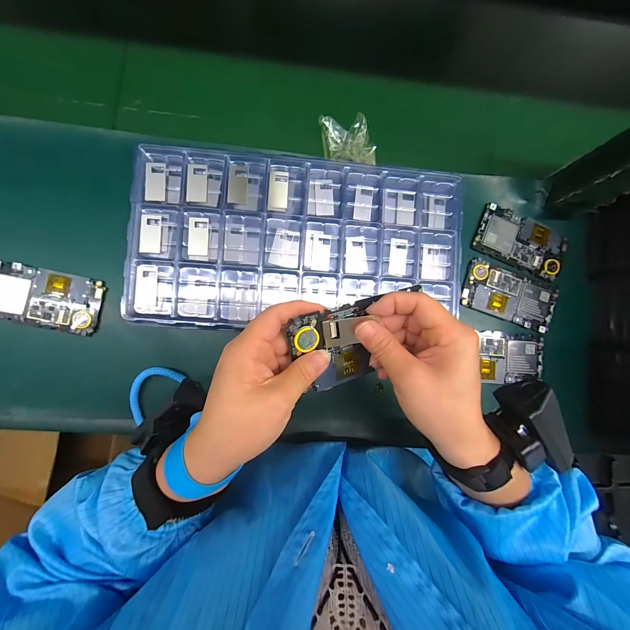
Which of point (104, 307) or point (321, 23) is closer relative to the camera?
point (104, 307)

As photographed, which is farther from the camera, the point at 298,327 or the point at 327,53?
the point at 327,53

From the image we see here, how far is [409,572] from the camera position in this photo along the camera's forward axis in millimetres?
176

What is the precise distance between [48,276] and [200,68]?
1.581 feet

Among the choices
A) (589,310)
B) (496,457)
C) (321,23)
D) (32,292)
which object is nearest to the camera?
(496,457)

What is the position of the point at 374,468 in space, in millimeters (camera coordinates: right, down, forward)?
(54, 139, 257)

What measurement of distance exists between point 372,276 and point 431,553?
25.5cm

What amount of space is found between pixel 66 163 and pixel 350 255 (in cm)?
36.3

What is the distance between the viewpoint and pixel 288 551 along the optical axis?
18.2cm

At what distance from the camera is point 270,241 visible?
33.6 centimetres

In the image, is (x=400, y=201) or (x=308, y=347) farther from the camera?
(x=400, y=201)

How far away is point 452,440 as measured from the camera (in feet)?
0.633

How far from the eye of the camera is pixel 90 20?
46.7cm

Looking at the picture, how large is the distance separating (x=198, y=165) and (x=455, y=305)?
1.138ft

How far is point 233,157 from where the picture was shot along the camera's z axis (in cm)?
32.9

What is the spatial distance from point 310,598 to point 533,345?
37.9cm

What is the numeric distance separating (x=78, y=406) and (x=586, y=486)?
1.657ft

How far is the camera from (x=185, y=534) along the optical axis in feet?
0.724

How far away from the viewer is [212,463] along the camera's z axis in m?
0.185

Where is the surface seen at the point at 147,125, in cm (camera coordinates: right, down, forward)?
(-21.5, -24.3, 36.7)

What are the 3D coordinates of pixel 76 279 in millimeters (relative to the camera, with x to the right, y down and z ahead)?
(-272, -40, 326)

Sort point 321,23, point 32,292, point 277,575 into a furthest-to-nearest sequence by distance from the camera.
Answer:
point 321,23 → point 32,292 → point 277,575

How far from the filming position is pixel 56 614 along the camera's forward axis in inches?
7.38
